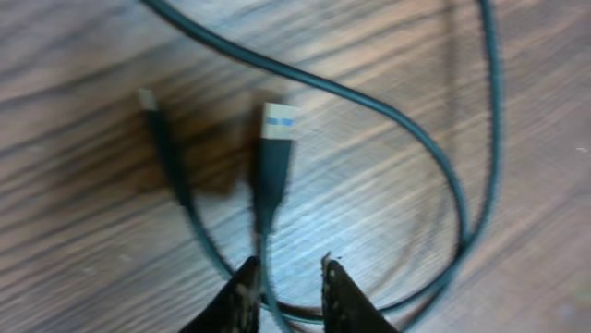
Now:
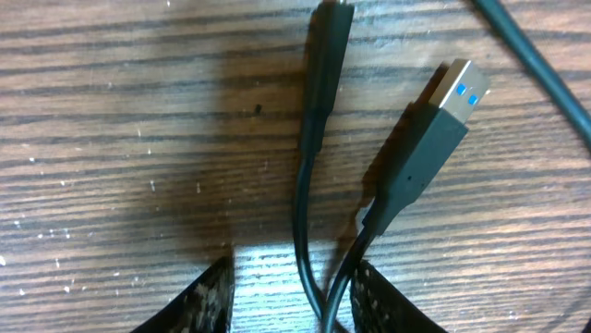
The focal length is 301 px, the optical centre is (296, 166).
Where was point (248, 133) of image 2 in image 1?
[142, 207]
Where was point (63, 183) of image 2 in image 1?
[21, 300]
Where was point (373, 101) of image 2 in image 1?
[219, 149]
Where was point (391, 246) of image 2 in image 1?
[287, 236]
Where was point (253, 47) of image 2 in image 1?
[114, 151]
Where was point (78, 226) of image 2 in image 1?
[47, 324]
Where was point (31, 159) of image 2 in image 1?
out of view
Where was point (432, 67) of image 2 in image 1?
[248, 110]
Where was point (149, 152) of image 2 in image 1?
[76, 250]
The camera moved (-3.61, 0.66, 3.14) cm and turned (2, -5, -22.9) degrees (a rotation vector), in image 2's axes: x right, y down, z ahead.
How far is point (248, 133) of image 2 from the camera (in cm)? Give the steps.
Match in image 1: (142, 207)
Lens distortion: small
Corrected for the turn = (142, 207) rotated by (-2, 5, 22.9) degrees = (167, 160)
Parallax in x = 167 - 248 = -81 px
Pixels from centre = 167 - 296 = -129 px
Depth = (focal length × move right - pixels from centre × move ahead) / parallax = (301 × (-3.61) - (-129) × 3.14) / (-81) = (-1086.61 - (-405.06)) / (-81) = -681.55 / (-81) = 8.4 cm
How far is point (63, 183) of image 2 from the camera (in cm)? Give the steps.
Match in image 1: (21, 300)
Lens distortion: small
Corrected for the turn = (21, 300) rotated by (-2, 5, 22.9) degrees = (34, 196)
Parallax in x = 34 - 63 = -29 px
Pixels from centre = 34 - 296 = -262 px
Depth = (focal length × move right - pixels from centre × move ahead) / parallax = (301 × (-3.61) - (-262) × 3.14) / (-29) = (-1086.61 - (-822.68)) / (-29) = -263.93 / (-29) = 9.1 cm
